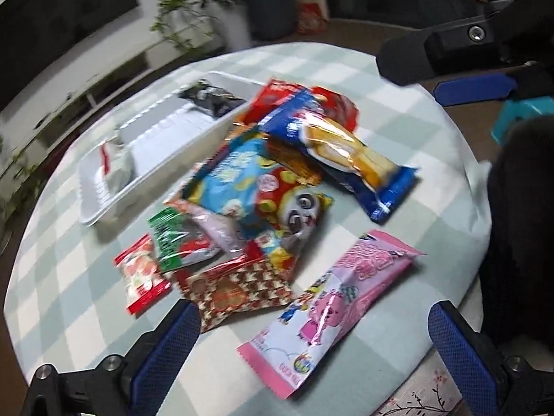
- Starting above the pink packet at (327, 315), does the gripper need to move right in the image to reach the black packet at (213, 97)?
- No
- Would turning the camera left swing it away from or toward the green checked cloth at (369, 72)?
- Away from
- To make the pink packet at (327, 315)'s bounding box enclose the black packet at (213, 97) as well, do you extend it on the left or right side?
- Left
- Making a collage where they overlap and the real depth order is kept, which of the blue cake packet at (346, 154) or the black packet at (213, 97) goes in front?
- The blue cake packet
